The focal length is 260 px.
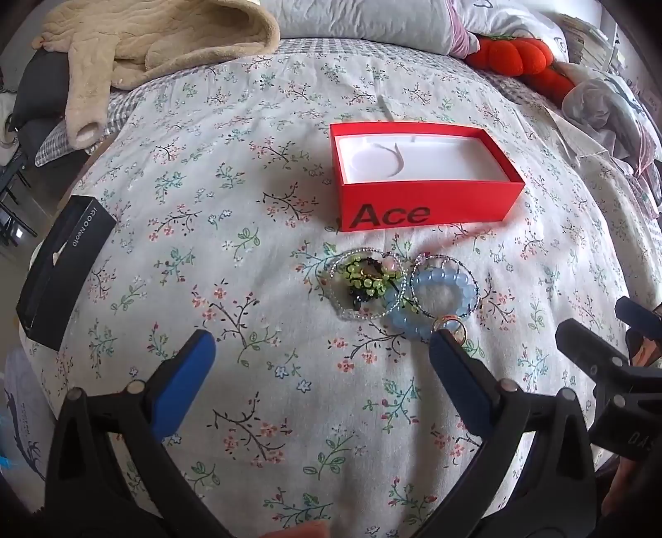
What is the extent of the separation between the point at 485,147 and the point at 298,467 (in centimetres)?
33.9

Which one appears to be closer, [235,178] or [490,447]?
[490,447]

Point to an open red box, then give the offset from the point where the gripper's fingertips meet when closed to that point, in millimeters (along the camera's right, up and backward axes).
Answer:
(421, 198), offset (83, 85, -61)

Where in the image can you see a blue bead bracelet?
(445, 291)

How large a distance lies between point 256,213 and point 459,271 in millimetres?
188

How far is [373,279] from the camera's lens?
19.4 cm

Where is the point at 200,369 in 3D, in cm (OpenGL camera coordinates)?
(-4.9, -4.5, -9.0)

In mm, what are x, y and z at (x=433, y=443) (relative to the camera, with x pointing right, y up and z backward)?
(78, -124, -127)

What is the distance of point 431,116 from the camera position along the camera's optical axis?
340mm

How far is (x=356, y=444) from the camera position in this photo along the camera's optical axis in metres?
0.14

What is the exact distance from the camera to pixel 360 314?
0.19 meters

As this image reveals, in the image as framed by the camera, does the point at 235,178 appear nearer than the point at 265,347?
No

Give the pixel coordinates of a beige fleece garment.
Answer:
(137,45)

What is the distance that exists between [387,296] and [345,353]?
0.06 meters

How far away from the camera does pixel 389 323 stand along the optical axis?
184mm

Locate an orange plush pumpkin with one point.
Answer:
(516, 54)

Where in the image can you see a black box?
[62, 265]

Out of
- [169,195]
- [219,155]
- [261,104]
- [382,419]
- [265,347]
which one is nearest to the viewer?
[382,419]

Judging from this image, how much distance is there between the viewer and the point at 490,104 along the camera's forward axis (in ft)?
1.16

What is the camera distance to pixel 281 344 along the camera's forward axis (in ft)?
0.57

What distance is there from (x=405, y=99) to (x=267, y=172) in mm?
305

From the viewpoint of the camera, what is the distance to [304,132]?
29.9 cm
